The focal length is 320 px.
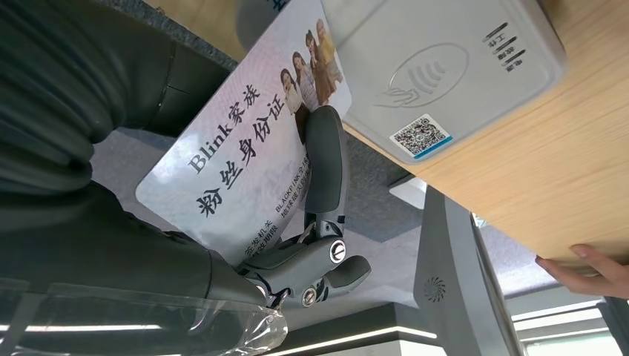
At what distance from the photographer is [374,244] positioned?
6.643 feet

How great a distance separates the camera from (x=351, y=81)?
0.12 meters

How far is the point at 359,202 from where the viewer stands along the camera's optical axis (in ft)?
5.41

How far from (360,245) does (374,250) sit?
0.381ft

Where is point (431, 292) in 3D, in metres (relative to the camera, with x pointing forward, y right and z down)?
(1.221, 0.452, 0.424)

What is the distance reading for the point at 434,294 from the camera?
121.0cm

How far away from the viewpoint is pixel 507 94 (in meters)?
0.13

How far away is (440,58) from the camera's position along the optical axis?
4.54 inches

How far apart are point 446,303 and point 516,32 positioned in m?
1.23

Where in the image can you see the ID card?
(244, 156)

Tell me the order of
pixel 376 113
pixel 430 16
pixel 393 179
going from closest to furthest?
pixel 430 16 < pixel 376 113 < pixel 393 179

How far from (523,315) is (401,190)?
2599 mm

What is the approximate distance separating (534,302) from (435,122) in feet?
12.27

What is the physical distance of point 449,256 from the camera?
121.7cm

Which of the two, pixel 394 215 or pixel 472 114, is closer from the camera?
pixel 472 114

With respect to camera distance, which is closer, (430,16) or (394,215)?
(430,16)

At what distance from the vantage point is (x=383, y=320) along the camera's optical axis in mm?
3177

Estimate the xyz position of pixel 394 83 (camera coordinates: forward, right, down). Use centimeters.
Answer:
(12.4, 3.2, -3.9)
